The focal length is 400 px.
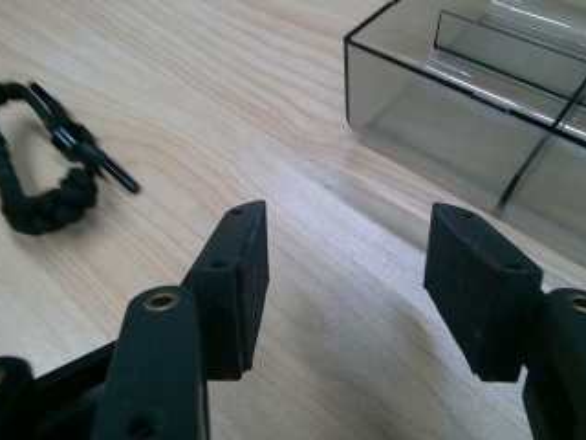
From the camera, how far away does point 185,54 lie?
0.199 metres

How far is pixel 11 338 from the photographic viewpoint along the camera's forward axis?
0.414 ft

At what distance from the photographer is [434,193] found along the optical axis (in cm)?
13.9

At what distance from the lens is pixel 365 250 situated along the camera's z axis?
0.425 ft

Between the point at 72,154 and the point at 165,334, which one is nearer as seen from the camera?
the point at 165,334

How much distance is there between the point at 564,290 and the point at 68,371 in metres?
0.084

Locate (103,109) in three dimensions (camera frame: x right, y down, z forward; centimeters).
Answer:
(-8.4, -5.0, 18.2)

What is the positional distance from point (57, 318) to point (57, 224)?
32 millimetres

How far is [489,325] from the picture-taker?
0.071m

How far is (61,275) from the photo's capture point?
5.38 inches

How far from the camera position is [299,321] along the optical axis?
11.9 centimetres

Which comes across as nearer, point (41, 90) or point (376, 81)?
point (376, 81)

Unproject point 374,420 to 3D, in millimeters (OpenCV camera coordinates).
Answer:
(21, 52, 102)

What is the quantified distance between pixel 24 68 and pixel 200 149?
0.118 m

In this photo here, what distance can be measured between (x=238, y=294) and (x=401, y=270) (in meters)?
0.068

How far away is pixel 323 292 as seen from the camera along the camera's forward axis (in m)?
0.123

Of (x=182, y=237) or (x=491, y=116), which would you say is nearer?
(x=491, y=116)

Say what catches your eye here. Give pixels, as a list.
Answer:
- bracelet [32, 169]
- box [553, 120]
